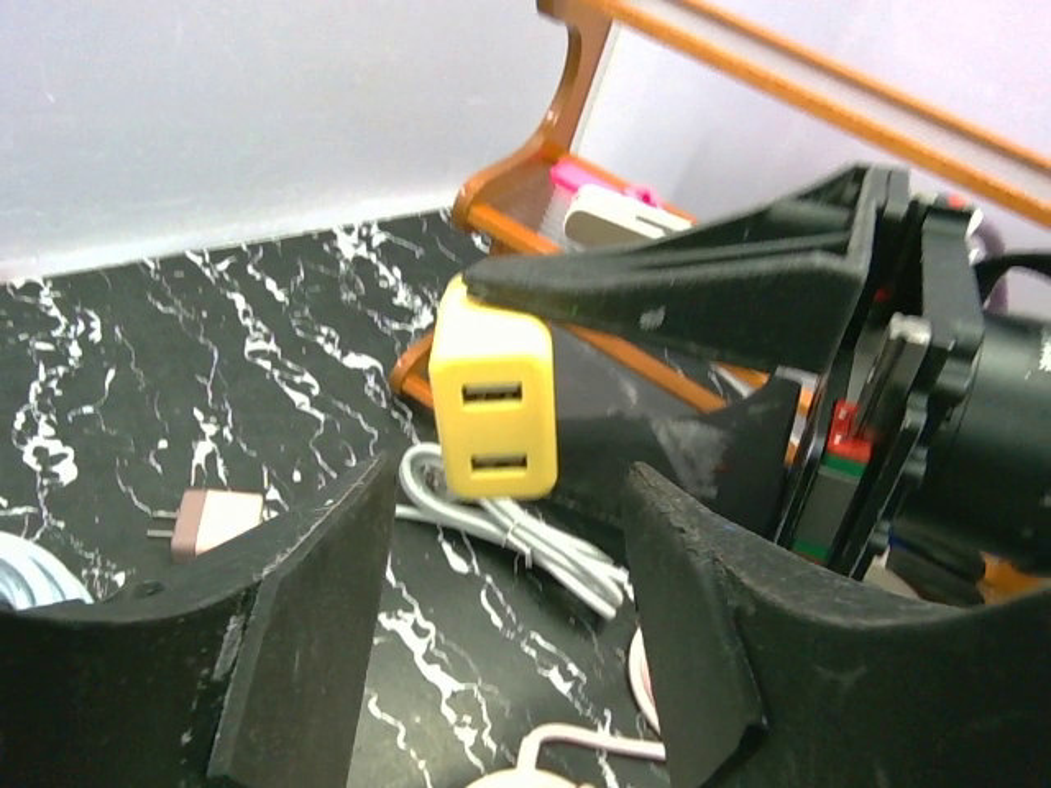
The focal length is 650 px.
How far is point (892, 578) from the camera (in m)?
0.437
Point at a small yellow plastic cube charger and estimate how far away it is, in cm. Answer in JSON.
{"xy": [490, 370], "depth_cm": 13.1}
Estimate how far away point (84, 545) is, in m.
0.370
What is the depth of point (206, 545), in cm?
36.2
